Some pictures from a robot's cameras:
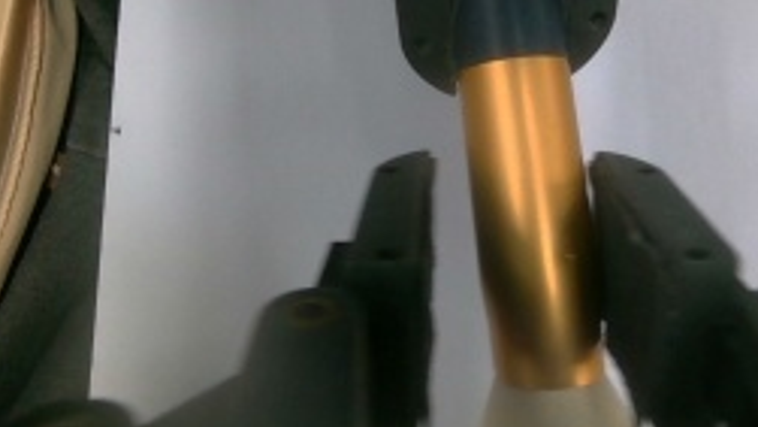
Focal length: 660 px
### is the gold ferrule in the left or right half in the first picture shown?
right

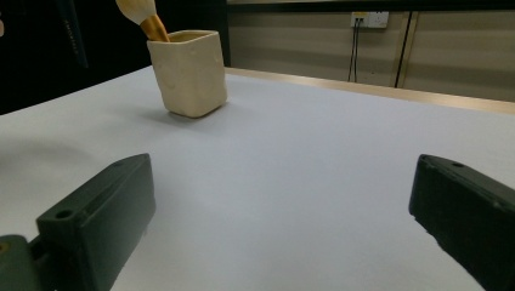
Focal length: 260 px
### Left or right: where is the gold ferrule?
left

